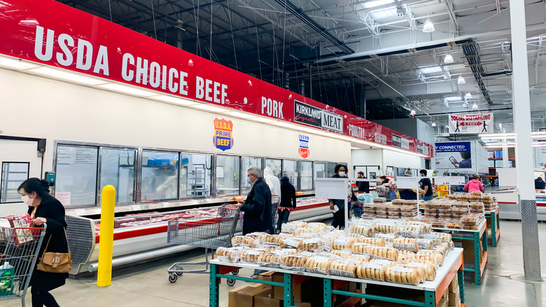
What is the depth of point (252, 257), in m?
3.080
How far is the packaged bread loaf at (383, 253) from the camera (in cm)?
299.0
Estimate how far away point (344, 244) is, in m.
3.357
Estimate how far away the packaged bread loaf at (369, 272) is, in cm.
263.1
